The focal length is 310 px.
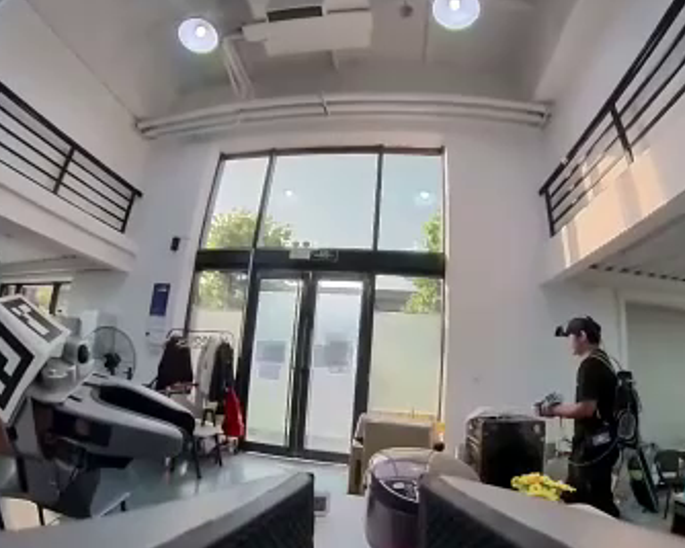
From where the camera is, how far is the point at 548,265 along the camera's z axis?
3.243m

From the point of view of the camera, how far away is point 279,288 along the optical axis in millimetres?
4159

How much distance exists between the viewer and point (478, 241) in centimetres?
369.8

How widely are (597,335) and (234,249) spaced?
4293 millimetres

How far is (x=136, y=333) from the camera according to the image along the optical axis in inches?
157.23

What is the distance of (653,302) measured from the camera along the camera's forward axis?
3137 millimetres

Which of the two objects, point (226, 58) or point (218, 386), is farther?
point (226, 58)

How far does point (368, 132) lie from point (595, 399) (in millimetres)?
4250

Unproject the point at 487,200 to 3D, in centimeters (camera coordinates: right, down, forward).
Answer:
(186.8, -100.9, 384.9)

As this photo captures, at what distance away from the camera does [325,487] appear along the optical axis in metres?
2.677

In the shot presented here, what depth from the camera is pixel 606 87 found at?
2.354 m

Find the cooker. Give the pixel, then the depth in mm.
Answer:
[394, 520], 489 mm

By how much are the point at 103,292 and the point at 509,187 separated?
614.2 centimetres

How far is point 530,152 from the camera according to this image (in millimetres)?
3962

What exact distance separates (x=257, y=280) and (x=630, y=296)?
509.1 cm

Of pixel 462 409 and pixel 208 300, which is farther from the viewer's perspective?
pixel 208 300

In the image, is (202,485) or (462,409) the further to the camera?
(462,409)

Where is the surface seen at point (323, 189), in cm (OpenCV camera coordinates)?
(-28.7, -123.2, 456.3)
